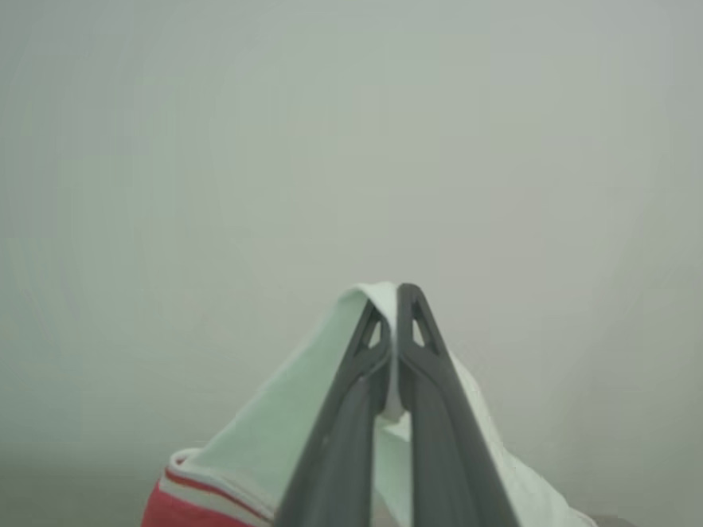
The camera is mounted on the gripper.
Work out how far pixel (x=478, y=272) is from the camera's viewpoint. 0.58 m
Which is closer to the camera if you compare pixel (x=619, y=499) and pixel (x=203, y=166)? pixel (x=203, y=166)
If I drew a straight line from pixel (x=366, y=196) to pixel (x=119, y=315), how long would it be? 0.35 m
